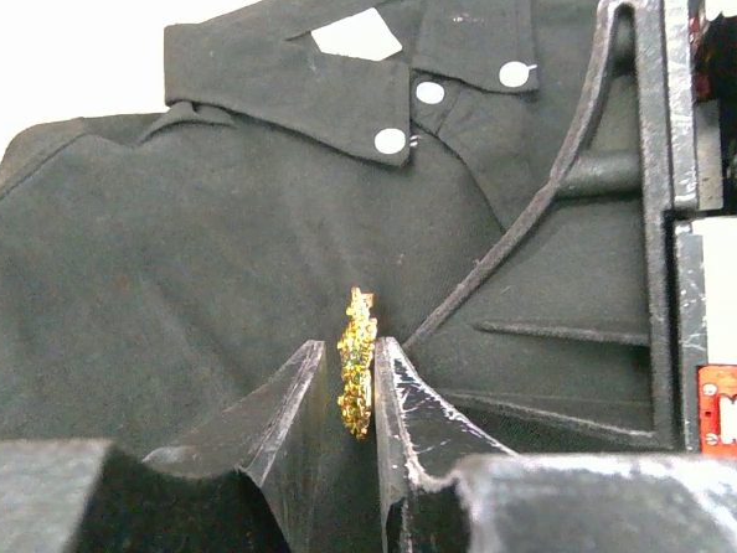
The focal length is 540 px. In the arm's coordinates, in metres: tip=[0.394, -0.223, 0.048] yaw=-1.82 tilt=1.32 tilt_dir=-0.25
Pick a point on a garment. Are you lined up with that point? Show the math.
Garment: at (179, 231)
Where the gripper would land, going straight down: (351, 360)
Offset right in the picture: about -0.059 m
Offset up in the picture: about 0.046 m
Picture right, in the arm's axes = (cos(yaw), sin(yaw)) = (cos(-1.82), sin(-1.82)) = (-0.247, -0.969)
Picture up, in the arm's axes = (-sin(yaw), cos(yaw)) = (0.969, -0.247)
Move = offset right * picture right + offset up * picture up = -0.059 * (-0.247, -0.969) + 0.046 * (0.969, -0.247) = (0.059, 0.046) m
New position = tip + move = (0.394, -0.223) + (0.059, 0.046) = (0.453, -0.177) m
Distance to move = sqrt(0.059^2 + 0.046^2) = 0.075 m
Lined up (within 0.02 m)? 0.075 >= 0.02, so no
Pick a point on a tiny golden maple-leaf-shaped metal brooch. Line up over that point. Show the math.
Tiny golden maple-leaf-shaped metal brooch: at (361, 330)
Where the gripper would land, going straight down: (351, 360)
Offset right in the picture: about 0.003 m
Offset up in the picture: about 0.009 m
Picture right, in the arm's axes = (cos(yaw), sin(yaw)) = (cos(-1.82), sin(-1.82)) = (-0.247, -0.969)
Picture up, in the arm's axes = (-sin(yaw), cos(yaw)) = (0.969, -0.247)
Move = offset right * picture right + offset up * picture up = 0.003 * (-0.247, -0.969) + 0.009 * (0.969, -0.247) = (0.008, -0.005) m
New position = tip + move = (0.394, -0.223) + (0.008, -0.005) = (0.402, -0.228) m
Distance to move = sqrt(0.008^2 + (-0.005)^2) = 0.009 m
Lined up to begin with (within 0.02 m)? 0.009 < 0.02, so yes
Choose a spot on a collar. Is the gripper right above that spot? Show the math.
Collar: at (333, 97)
Where the gripper would land, going straight down: (351, 360)
Offset right in the picture: about -0.011 m
Offset up in the picture: about 0.112 m
Picture right, in the arm's axes = (cos(yaw), sin(yaw)) = (cos(-1.82), sin(-1.82)) = (-0.247, -0.969)
Picture up, in the arm's axes = (-sin(yaw), cos(yaw)) = (0.969, -0.247)
Move = offset right * picture right + offset up * picture up = -0.011 * (-0.247, -0.969) + 0.112 * (0.969, -0.247) = (0.111, -0.017) m
New position = tip + move = (0.394, -0.223) + (0.111, -0.017) = (0.505, -0.240) m
Distance to move = sqrt(0.111^2 + (-0.017)^2) = 0.112 m
Lined up (within 0.02 m)? 0.112 >= 0.02, so no
